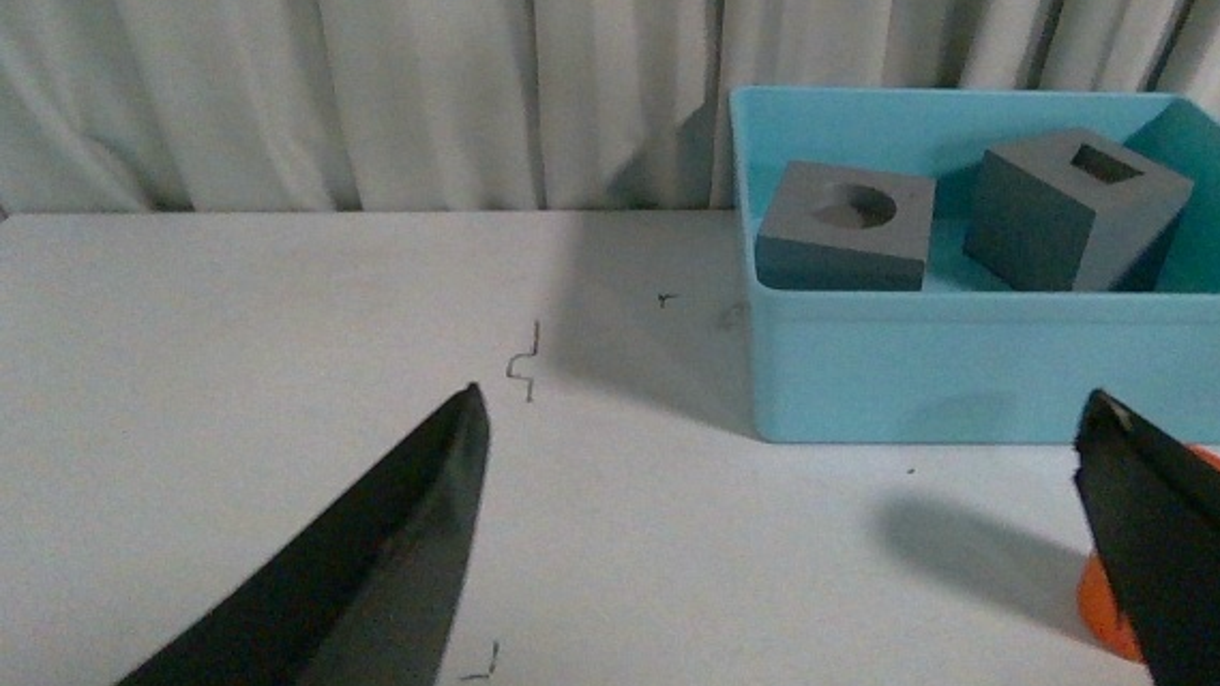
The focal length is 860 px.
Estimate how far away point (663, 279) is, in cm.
56.4
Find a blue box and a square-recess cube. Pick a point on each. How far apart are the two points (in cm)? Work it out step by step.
Blue box: pixel (1013, 354), depth: about 40.0 cm
Square-recess cube: pixel (1075, 211), depth: about 49.2 cm
Gap across the image: about 9.9 cm
Depth gap = 49.2 - 40.0 = 9.2 cm
Distance = sqrt(gap across the image^2 + depth gap^2) = sqrt(9.9^2 + 9.2^2) = 13.5 cm
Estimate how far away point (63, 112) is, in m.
0.578
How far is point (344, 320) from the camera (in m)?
0.525
